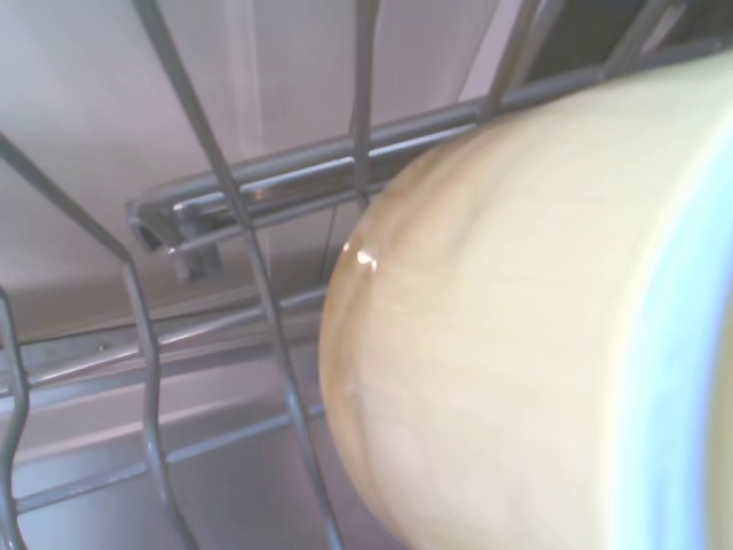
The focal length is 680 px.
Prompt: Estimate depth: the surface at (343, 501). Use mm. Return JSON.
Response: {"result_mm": 443}

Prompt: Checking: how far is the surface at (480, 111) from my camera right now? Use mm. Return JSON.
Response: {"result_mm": 167}

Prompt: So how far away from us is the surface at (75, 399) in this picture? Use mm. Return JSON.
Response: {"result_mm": 414}

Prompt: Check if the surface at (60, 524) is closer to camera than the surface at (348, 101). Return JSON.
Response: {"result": false}

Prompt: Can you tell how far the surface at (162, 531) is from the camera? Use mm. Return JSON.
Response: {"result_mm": 419}

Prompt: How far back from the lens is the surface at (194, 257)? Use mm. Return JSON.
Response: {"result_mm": 213}

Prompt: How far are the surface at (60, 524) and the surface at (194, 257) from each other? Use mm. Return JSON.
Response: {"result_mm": 278}

